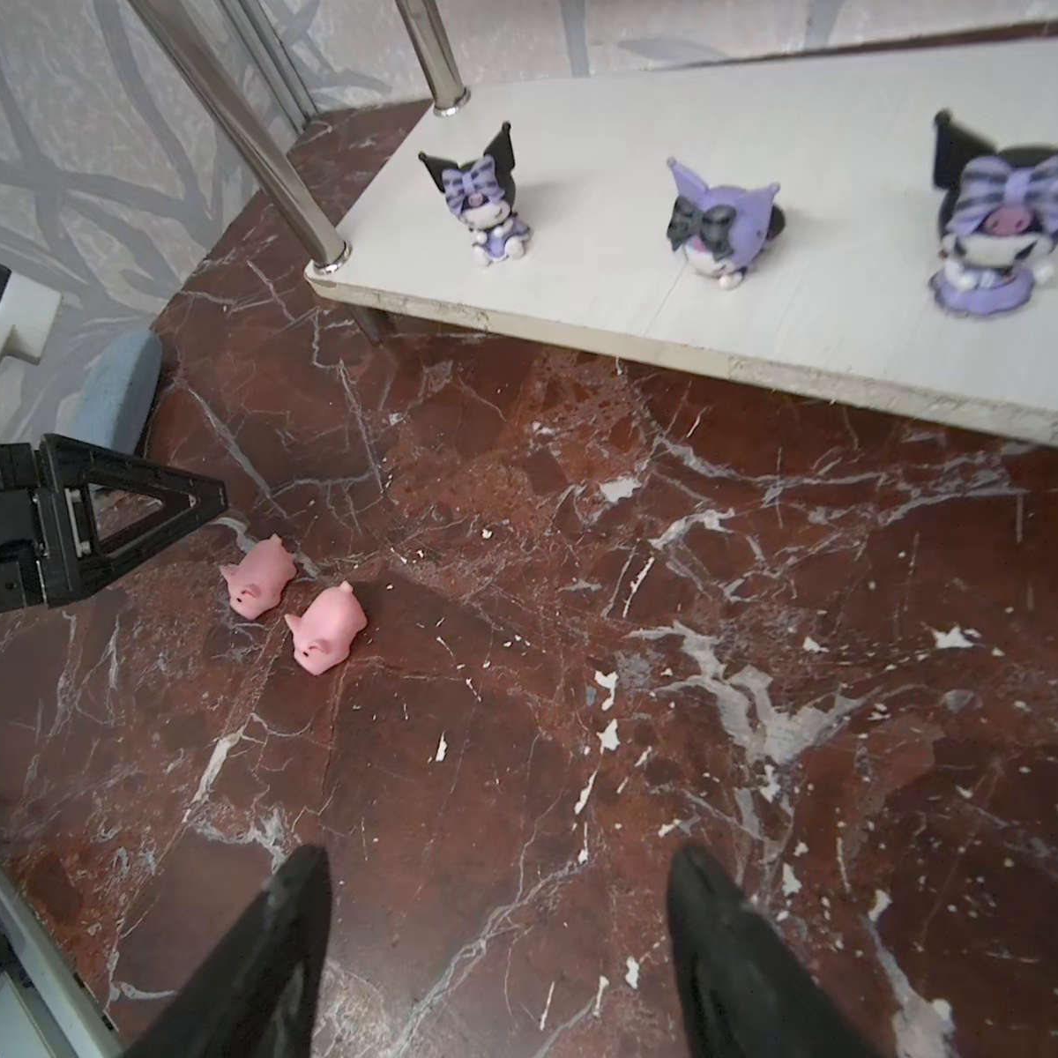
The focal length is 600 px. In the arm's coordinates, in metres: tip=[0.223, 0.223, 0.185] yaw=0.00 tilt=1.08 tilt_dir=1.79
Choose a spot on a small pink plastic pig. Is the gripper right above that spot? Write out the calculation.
Small pink plastic pig: pixel (333, 619)
Where the gripper would land: (656, 913)
Offset right in the picture ≈ -0.149 m
Offset up in the picture ≈ 0.132 m
Picture right, in the arm's axes = (cos(yaw), sin(yaw)) = (cos(0.00), sin(0.00)) = (1.000, 0.000)
Picture up, in the arm's axes = (-sin(yaw), cos(yaw)) = (0.000, 1.000)
Move = offset right · picture right + offset up · picture up = -0.149 · (1.000, 0.000) + 0.132 · (0.000, 1.000) = (-0.149, 0.132) m
New position = tip + move = (0.223, 0.223) + (-0.149, 0.132) = (0.074, 0.355) m
Length of the move = √((-0.149)² + 0.132²) = 0.199 m
Lined up (within 0.02 m)? 0.199 ≥ 0.02, so no
